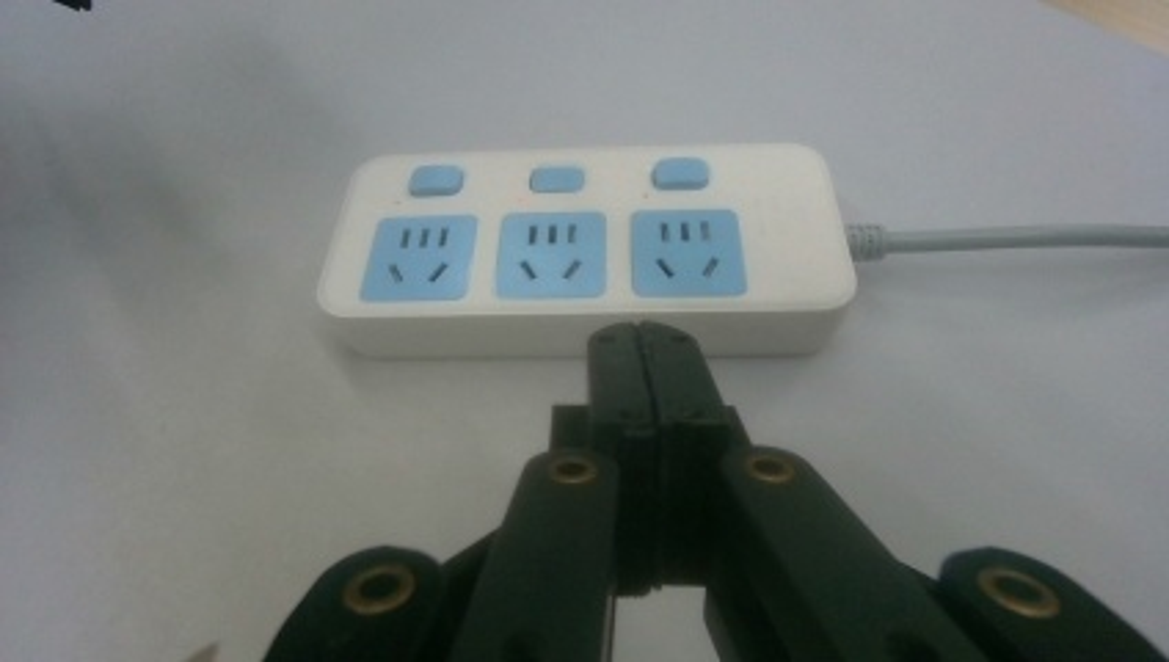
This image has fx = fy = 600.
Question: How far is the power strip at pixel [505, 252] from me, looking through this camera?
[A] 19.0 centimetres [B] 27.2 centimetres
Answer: A

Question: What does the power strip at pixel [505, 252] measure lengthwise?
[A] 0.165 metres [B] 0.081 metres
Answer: A

